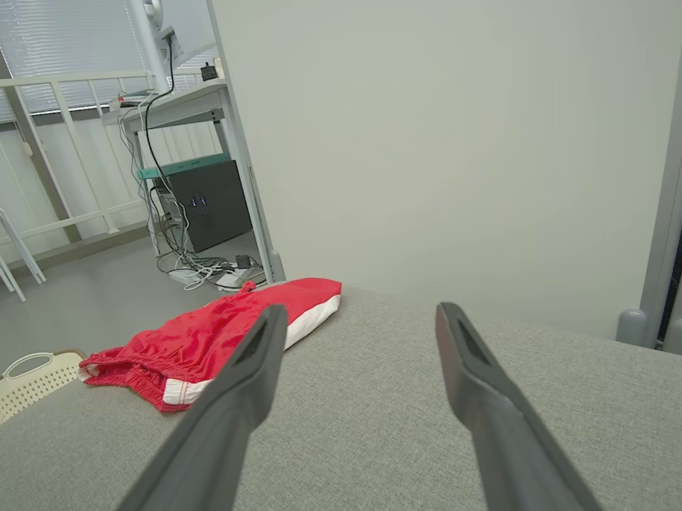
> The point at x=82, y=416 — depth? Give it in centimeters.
36.7 centimeters.
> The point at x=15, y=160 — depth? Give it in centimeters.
256.4 centimeters.
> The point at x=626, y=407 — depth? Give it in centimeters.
25.0 centimeters.
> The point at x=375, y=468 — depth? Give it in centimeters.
23.7 centimeters.
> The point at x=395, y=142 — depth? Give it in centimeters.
78.9 centimeters.
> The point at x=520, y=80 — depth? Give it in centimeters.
59.3 centimeters.
